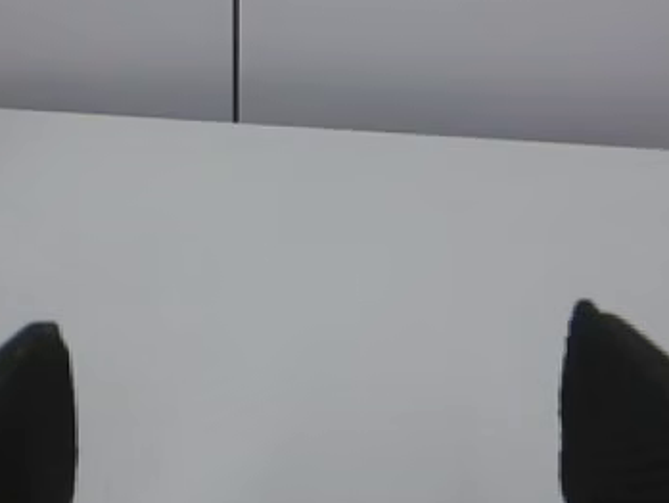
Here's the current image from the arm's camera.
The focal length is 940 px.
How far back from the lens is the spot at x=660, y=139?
71.8 centimeters

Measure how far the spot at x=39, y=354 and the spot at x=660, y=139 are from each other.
68.0 centimeters

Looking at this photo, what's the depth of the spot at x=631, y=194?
60.9 centimeters

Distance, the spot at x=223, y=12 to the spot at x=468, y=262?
25.5 centimeters

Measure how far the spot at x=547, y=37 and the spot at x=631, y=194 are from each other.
13.5 centimeters

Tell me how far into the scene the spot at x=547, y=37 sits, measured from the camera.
66.6 centimeters

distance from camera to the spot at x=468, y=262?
53.9 centimeters

